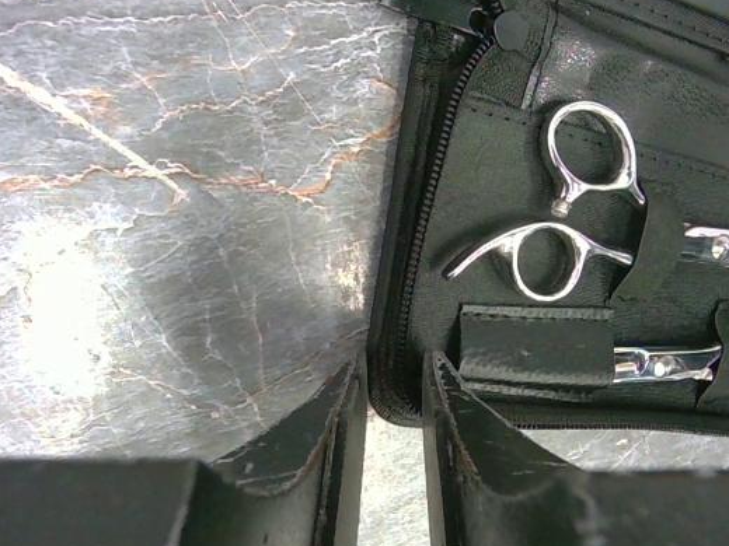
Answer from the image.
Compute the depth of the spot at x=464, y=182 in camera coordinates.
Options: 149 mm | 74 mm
149 mm
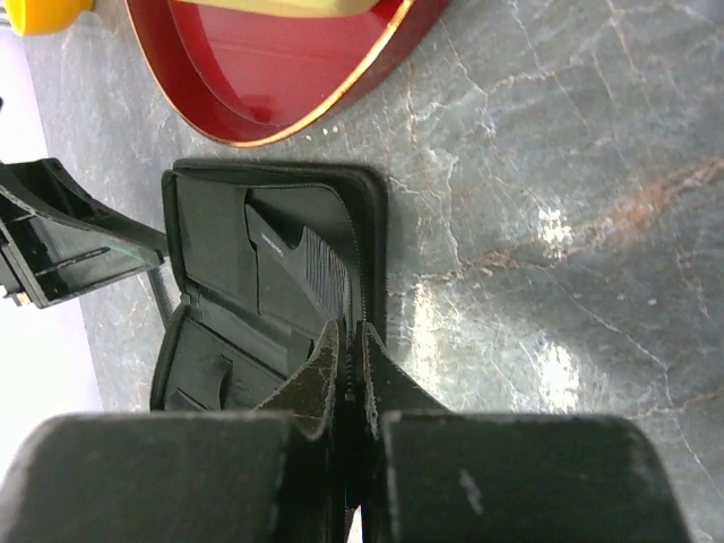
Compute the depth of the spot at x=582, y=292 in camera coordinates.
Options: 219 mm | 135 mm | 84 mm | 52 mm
135 mm
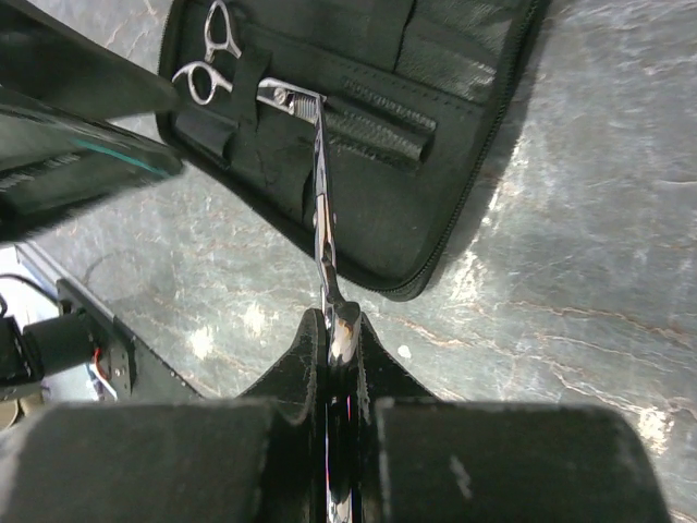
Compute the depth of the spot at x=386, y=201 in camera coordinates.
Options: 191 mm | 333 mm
191 mm
